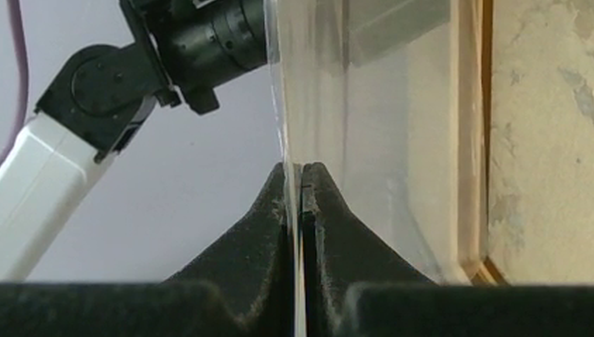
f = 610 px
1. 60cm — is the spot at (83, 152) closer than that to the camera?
yes
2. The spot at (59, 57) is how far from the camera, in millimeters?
Its depth is about 578mm.
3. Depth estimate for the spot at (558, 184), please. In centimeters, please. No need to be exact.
32cm or so.
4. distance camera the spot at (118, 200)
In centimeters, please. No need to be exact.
Depth: 67cm.
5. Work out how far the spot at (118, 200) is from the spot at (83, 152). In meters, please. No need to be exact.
It comes to 0.27m.
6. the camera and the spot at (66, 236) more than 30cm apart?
yes
